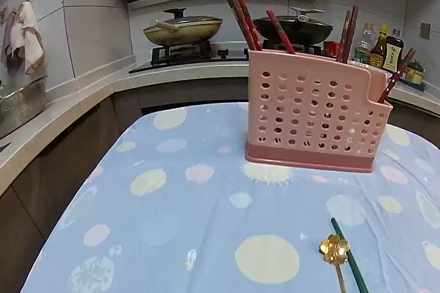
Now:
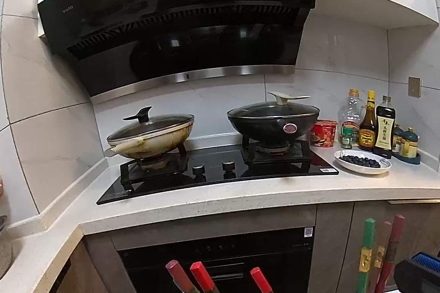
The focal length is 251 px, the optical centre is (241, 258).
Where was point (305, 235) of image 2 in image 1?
hidden
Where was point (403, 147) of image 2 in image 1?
[409, 74]
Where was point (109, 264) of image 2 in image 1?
[131, 121]
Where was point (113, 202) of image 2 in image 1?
[143, 70]
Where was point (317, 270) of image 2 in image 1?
hidden
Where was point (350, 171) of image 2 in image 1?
hidden
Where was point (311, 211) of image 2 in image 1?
hidden
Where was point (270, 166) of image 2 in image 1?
hidden
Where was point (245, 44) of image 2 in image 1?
out of view
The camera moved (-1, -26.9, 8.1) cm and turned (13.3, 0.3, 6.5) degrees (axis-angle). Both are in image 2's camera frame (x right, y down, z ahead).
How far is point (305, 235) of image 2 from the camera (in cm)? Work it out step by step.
Match in image 1: hidden, so can't triangulate
Estimated depth ≈ 72.3 cm
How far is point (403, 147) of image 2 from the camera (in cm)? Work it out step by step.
Match in image 1: (409, 74)
Lens distortion: too large to triangulate
Estimated depth ≈ 81.5 cm
